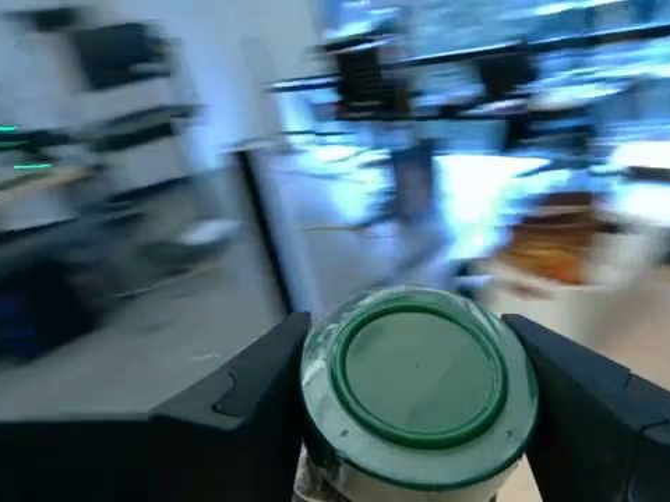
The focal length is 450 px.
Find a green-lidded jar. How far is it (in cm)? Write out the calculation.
Location: (422, 385)
Opposite edges: (303, 394), (536, 394)
Size in pixels = 536 - 303 = 233 px
Actual size ≈ 4.2 cm
Depth = focal length · actual size / size in pixels = 450 · 4.2 / 233 = 8.1 cm
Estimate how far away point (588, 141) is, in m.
2.335
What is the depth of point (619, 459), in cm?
6.2
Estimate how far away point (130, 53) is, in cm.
332.3
